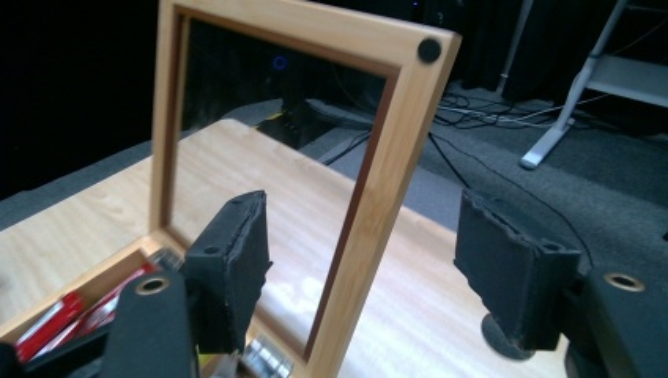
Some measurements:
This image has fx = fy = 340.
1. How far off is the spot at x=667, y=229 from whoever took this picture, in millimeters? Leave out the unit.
1239
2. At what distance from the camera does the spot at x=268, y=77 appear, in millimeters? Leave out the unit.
217
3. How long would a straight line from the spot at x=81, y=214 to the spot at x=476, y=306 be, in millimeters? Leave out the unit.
504
